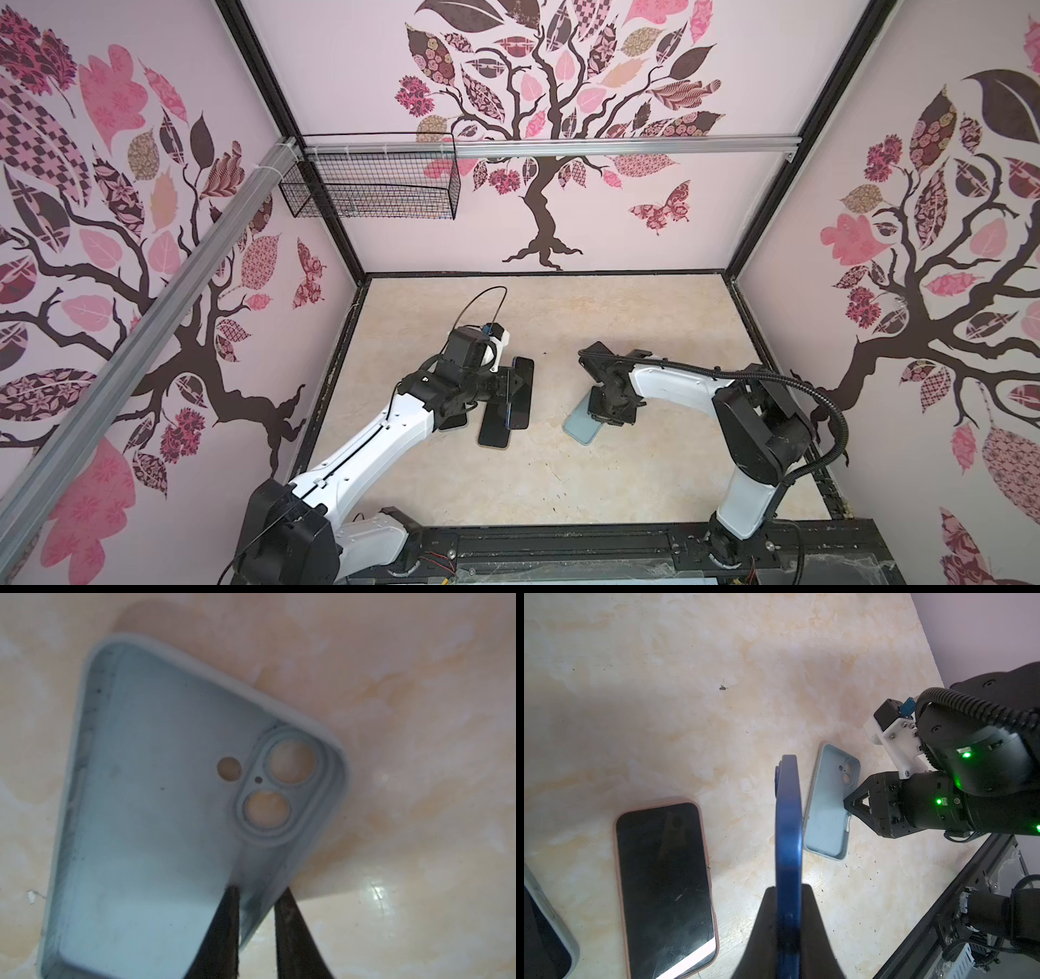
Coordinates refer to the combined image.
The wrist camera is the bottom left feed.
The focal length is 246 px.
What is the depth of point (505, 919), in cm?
9.5
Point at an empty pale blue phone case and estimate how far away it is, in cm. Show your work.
Pixel: (164, 813)
Edges: (61, 806), (313, 845)
Size in pixels = sqrt((313 - 61)**2 + (845 - 806)**2) = 255 px
True size ~ 8.8 cm
Depth = focal length * true size / size in pixels = 246 * 8.8 / 255 = 8.5 cm
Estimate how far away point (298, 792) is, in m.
0.08
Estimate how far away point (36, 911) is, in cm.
10.5
